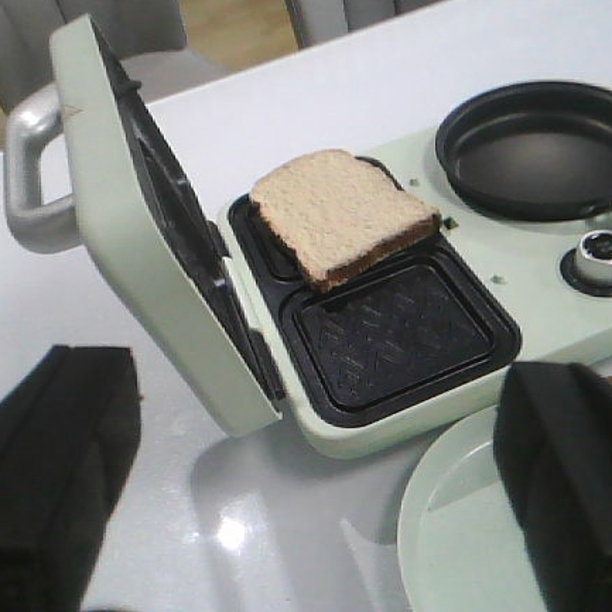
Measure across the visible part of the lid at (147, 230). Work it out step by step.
Physical span ≈ 24.5 cm
Endpoints: (51, 49), (252, 429)
Apparent span = √((252 − 51)² + (429 − 49)²) = 430 px
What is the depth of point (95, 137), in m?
0.321
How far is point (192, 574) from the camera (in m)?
0.408
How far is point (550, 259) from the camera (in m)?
0.467
